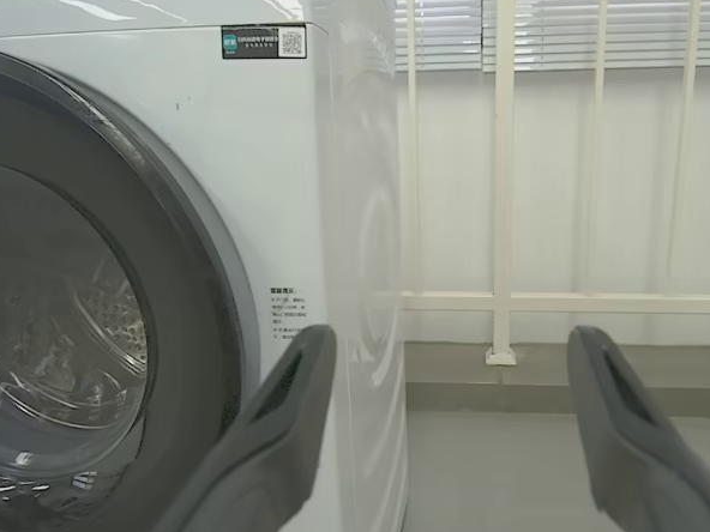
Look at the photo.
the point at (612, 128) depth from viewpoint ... 122 cm
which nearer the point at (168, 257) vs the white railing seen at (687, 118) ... The point at (168, 257)
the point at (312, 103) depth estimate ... 45 cm
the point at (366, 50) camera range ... 61 cm
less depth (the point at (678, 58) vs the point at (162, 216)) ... The point at (162, 216)
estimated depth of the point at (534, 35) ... 118 cm
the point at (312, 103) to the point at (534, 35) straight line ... 91 cm
